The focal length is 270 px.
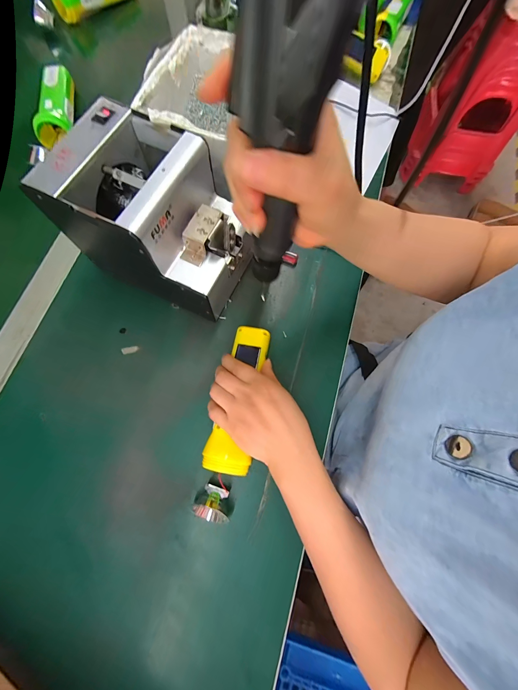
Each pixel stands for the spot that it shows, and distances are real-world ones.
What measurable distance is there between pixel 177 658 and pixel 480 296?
430mm

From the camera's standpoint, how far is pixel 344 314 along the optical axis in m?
0.379

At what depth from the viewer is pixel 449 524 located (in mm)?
158

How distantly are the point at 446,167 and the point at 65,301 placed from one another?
1.693 meters

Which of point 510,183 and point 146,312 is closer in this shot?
point 146,312

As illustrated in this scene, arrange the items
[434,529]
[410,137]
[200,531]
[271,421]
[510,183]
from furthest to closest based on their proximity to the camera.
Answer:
[510,183] > [410,137] > [200,531] > [271,421] > [434,529]

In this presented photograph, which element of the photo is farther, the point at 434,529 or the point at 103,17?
the point at 103,17

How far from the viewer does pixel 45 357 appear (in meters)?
0.322

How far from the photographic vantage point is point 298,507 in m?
0.248

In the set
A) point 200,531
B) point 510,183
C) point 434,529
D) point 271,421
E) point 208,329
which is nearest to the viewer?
point 434,529

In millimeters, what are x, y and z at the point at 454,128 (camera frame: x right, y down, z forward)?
(857, -951, 1168)

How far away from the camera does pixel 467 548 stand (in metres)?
0.147

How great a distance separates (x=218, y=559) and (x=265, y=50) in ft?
1.292

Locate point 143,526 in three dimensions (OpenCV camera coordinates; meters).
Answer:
(-0.125, 0.196, 0.288)

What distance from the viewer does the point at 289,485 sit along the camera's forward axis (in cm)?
25.1

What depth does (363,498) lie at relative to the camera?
0.215m

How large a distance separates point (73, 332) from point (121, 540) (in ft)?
0.809

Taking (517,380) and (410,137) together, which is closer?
(517,380)

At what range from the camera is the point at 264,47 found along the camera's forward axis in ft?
0.354

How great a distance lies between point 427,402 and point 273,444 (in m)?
0.137

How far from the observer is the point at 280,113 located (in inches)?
4.97

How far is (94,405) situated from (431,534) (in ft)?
1.101

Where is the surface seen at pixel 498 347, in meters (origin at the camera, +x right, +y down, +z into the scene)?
(0.161, 0.002, 0.179)
